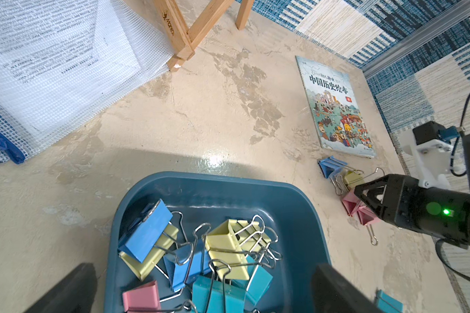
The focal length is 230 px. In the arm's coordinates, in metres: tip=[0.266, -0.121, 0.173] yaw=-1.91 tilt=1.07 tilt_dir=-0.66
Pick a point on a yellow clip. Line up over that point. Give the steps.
Yellow clip: at (220, 239)
Going straight down, the gripper lands at: (125, 278)
Error right in the picture ≈ 0.080 m
Error up in the picture ≈ 0.032 m
Picture right, in the arm's axes = (cos(yaw), sin(yaw)) = (cos(-1.91), sin(-1.91)) = (-0.333, -0.943)
Picture up, in the arm's axes = (-sin(yaw), cos(yaw)) = (0.943, -0.333)
Move = error right × picture right + error up × picture up = 0.080 × (-0.333, -0.943) + 0.032 × (0.943, -0.333) = (0.004, -0.086) m
Goal = tip + move = (0.266, -0.121) + (0.004, -0.086) = (0.270, -0.207) m
Length of the move = √(0.004² + (-0.086)²) = 0.086 m
Lined up before moving (within 0.02 m)? 0.086 ≥ 0.02, so no
